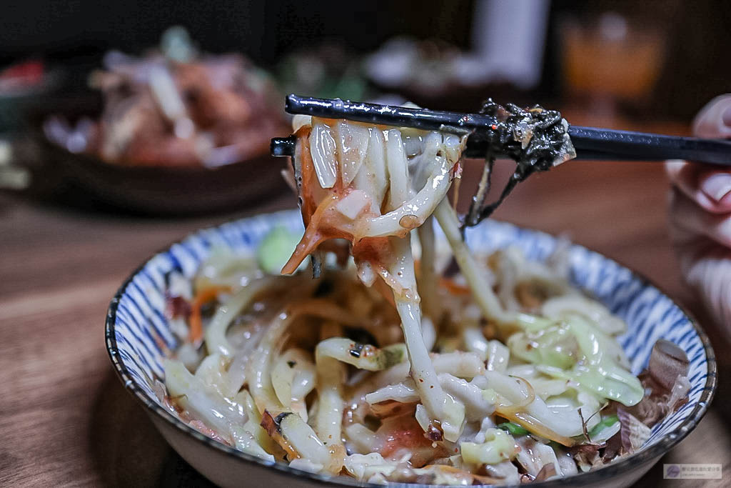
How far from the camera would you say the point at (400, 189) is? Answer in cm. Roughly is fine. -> 26
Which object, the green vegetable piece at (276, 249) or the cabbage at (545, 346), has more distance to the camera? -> green vegetable piece
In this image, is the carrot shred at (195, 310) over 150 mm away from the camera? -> Yes
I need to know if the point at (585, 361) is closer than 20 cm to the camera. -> No
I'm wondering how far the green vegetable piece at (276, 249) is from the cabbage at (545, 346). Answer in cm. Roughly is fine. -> 11
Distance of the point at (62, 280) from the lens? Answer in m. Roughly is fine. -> 0.36
